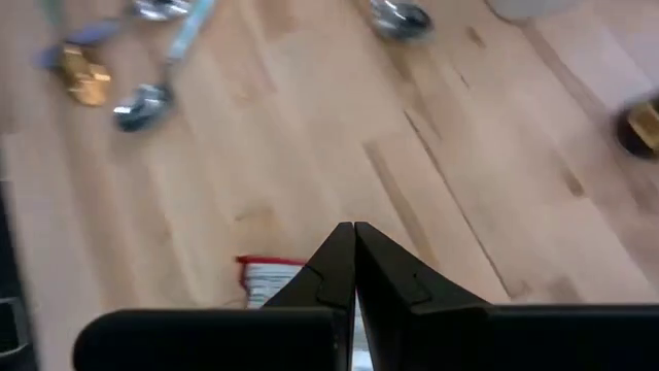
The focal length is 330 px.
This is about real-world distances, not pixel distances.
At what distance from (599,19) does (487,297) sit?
0.244 meters

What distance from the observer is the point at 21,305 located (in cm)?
28.7

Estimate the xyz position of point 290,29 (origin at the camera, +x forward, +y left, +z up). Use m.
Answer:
(0.308, 0.035, 0.141)

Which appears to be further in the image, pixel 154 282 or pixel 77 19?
pixel 77 19

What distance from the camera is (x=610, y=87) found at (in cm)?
25.8

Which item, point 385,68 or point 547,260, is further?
point 385,68

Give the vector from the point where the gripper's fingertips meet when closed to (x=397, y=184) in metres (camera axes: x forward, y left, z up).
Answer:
(0.156, -0.045, 0.016)

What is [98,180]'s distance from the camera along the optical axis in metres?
0.304

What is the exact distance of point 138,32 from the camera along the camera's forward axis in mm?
332

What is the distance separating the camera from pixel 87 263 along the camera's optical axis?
289 millimetres

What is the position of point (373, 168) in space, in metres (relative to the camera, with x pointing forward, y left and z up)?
(0.271, -0.036, 0.011)

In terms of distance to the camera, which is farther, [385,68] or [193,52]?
[193,52]

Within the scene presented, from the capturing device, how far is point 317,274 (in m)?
0.070

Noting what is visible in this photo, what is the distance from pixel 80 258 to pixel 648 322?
36.3cm

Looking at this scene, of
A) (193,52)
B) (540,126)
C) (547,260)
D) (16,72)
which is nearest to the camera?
(547,260)

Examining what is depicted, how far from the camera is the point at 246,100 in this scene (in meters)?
0.300

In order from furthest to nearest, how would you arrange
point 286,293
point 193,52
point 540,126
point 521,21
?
point 193,52 → point 521,21 → point 540,126 → point 286,293

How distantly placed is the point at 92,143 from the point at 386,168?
0.275 m

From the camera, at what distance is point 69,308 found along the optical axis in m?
0.282

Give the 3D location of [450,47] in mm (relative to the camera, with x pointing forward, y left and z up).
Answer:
(283, -104, 114)

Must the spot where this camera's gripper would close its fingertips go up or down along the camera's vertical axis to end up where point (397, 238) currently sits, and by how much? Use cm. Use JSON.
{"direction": "down", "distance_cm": 2.5}

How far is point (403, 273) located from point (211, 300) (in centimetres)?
23.8

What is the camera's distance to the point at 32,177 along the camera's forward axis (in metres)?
0.315

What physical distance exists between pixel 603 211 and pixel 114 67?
442 mm

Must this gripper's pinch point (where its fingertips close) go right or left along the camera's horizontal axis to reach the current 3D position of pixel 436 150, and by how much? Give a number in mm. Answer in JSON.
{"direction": "right", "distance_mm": 75}

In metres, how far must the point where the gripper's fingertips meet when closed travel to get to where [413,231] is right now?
0.158

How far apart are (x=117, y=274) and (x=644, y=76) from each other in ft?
1.491
